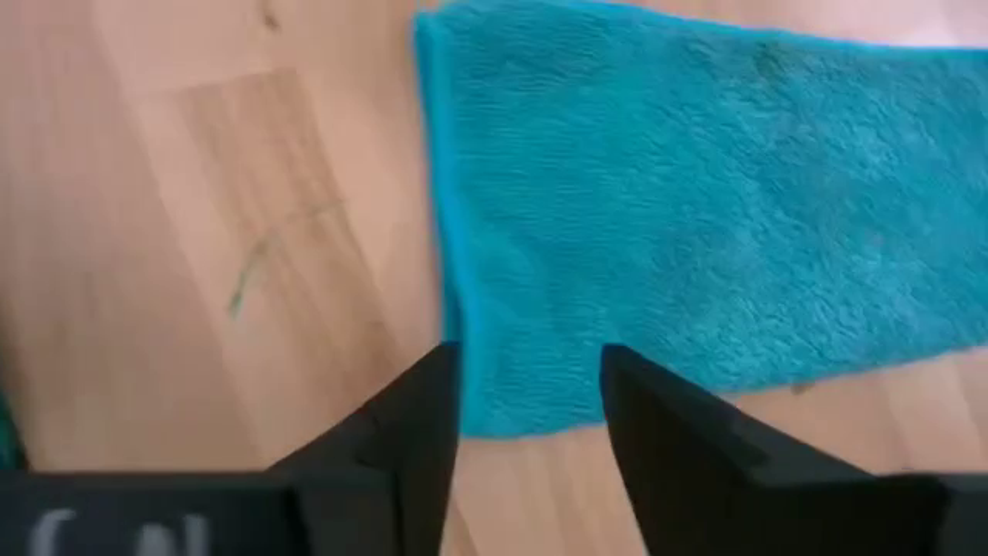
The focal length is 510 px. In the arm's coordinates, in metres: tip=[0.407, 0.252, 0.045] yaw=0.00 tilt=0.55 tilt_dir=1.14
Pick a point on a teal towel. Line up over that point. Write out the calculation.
Teal towel: pixel (712, 179)
Going straight down, the gripper lands at: (483, 359)
Offset right in the image ≈ 0.095 m
Offset up in the image ≈ 0.071 m
Image right, in the arm's axes = (cos(yaw), sin(yaw)) = (cos(0.00), sin(0.00)) = (1.000, 0.000)
Image up, in the arm's axes = (-sin(yaw), cos(yaw)) = (0.000, 1.000)
Move = offset right × image right + offset up × image up = 0.095 × (1.000, 0.000) + 0.071 × (0.000, 1.000) = (0.095, 0.071) m
Goal = tip + move = (0.407, 0.252) + (0.095, 0.071) = (0.502, 0.323) m
Distance to move = √(0.095² + 0.071²) = 0.119 m
Already lined up (within 0.02 m)? 0.119 ≥ 0.02, so no
